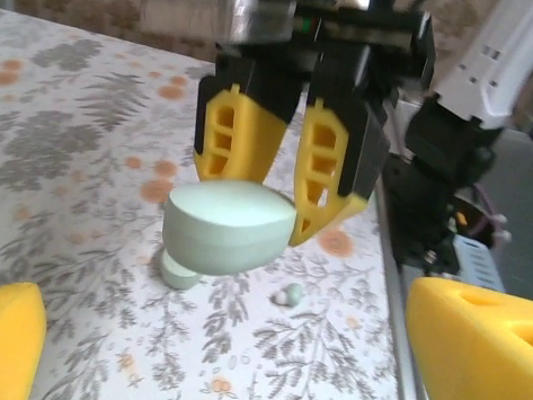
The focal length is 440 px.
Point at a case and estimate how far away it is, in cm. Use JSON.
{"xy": [228, 228], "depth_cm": 15.6}
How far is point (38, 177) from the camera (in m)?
0.48
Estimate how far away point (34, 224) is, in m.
0.43
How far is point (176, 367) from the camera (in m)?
0.34
